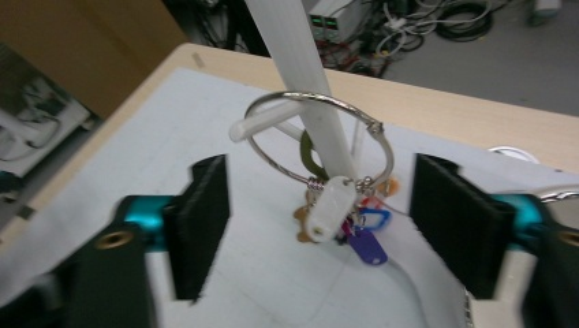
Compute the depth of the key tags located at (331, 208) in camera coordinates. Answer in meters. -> ~0.182 m
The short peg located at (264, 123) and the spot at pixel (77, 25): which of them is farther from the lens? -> the spot at pixel (77, 25)
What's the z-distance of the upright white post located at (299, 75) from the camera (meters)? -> ~0.131 m
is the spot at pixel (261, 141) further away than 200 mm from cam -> yes
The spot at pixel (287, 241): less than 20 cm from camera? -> no
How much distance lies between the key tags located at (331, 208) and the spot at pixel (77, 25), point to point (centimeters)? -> ~181.5 cm
